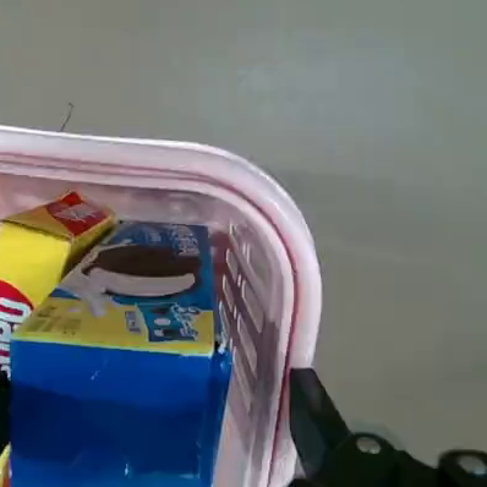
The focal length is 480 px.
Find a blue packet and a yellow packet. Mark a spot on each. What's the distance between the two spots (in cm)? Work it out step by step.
Blue packet: at (116, 399), depth: about 13.7 cm
Yellow packet: at (20, 290), depth: about 22.2 cm
Difference across the image: about 5.9 cm
Depth difference = 22.2 - 13.7 = 8.5 cm
Total distance = sqrt(difference across the image^2 + depth difference^2) = sqrt(5.9^2 + 8.5^2) = 10.3 cm
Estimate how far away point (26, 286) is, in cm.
22.1
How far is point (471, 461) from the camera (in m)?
0.088
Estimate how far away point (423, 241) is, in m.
0.303
